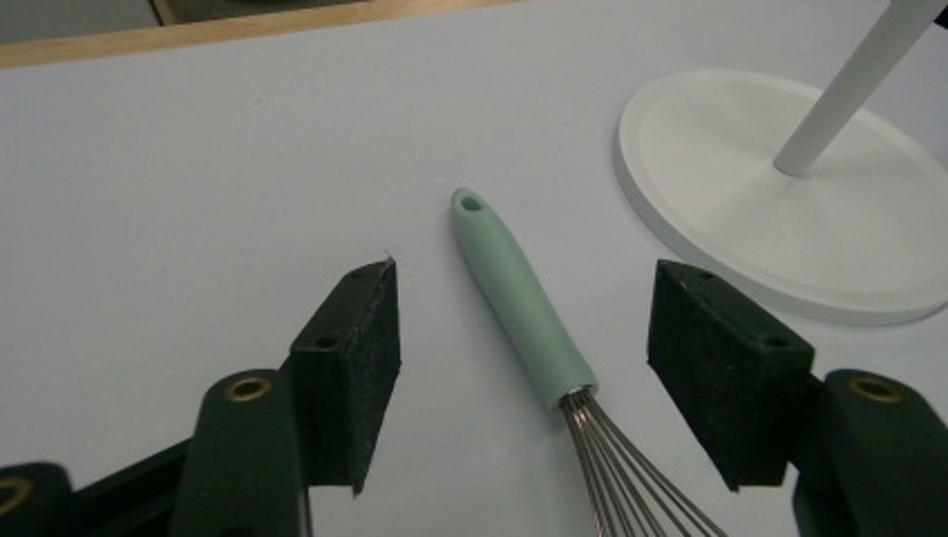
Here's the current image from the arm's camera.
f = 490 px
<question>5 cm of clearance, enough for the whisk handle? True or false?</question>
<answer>True</answer>
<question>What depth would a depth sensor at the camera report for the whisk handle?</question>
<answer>Roughly 17.7 cm</answer>
